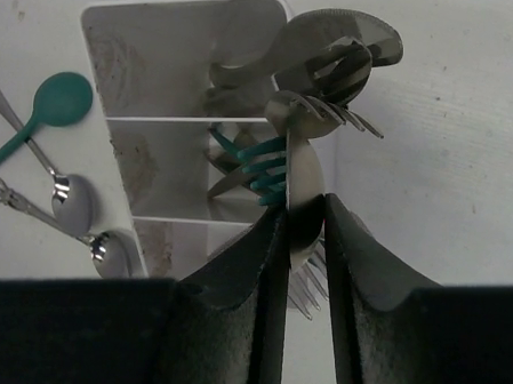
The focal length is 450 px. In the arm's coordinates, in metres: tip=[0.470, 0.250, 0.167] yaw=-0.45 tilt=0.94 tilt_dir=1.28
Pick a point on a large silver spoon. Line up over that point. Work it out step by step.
Large silver spoon: pixel (72, 206)
Spot straight below the gripper: (308, 192)
Error right in the image ≈ -0.212 m
Error up in the image ≈ -0.023 m
Image right, in the arm's axes = (cos(yaw), sin(yaw)) = (cos(-0.45), sin(-0.45)) = (0.900, -0.435)
Image up, in the arm's axes = (-sin(yaw), cos(yaw)) = (0.435, 0.900)
Move = error right × image right + error up × image up = -0.212 × (0.900, -0.435) + (-0.023) × (0.435, 0.900) = (-0.201, 0.072) m
Goal = tip + move = (0.470, 0.250) + (-0.201, 0.072) = (0.269, 0.322) m
Distance to move = √((-0.201)² + 0.072²) = 0.214 m
Already lined up (within 0.02 m)? 0.214 ≥ 0.02, so no
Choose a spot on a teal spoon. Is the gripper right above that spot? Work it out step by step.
Teal spoon: pixel (63, 100)
Spot straight below the gripper: (308, 192)
Error right in the image ≈ -0.225 m
Error up in the image ≈ 0.057 m
Image right, in the arm's axes = (cos(yaw), sin(yaw)) = (cos(-0.45), sin(-0.45)) = (0.900, -0.435)
Image up, in the arm's axes = (-sin(yaw), cos(yaw)) = (0.435, 0.900)
Move = error right × image right + error up × image up = -0.225 × (0.900, -0.435) + 0.057 × (0.435, 0.900) = (-0.178, 0.149) m
Goal = tip + move = (0.470, 0.250) + (-0.178, 0.149) = (0.292, 0.399) m
Distance to move = √((-0.178)² + 0.149²) = 0.232 m
Lined up (within 0.02 m)? 0.232 ≥ 0.02, so no
